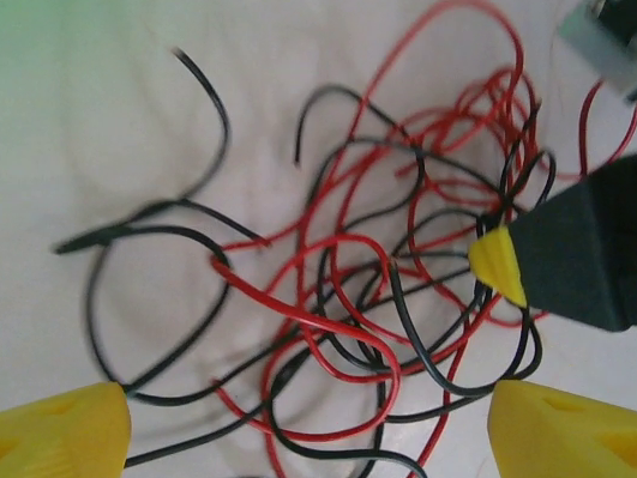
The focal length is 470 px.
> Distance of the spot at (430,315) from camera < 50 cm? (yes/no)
Yes
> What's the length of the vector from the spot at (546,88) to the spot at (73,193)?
Around 0.299 m
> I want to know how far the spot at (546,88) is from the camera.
Around 0.322 m
